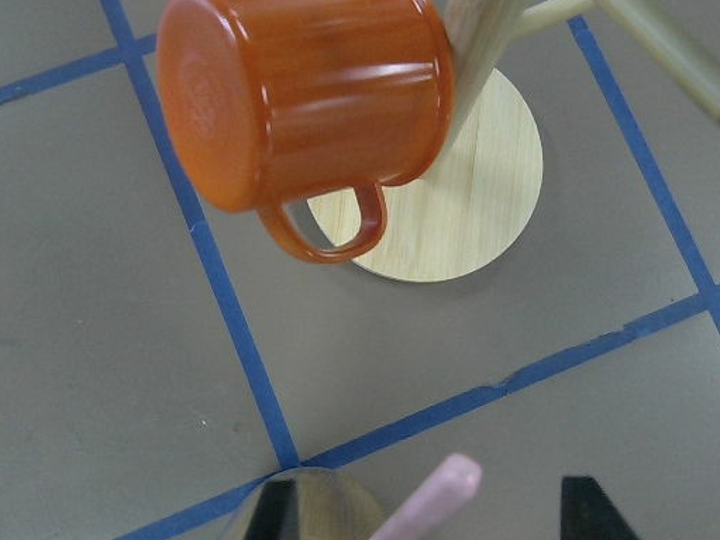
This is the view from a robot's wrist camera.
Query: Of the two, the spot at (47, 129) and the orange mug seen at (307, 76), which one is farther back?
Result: the spot at (47, 129)
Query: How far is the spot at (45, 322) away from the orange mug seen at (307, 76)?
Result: roughly 22.8 cm
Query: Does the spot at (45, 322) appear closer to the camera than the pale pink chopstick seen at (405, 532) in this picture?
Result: no
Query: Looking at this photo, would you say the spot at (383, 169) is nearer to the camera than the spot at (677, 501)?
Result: yes
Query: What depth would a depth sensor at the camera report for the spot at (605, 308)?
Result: roughly 34.6 cm
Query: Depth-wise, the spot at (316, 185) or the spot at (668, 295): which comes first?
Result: the spot at (316, 185)
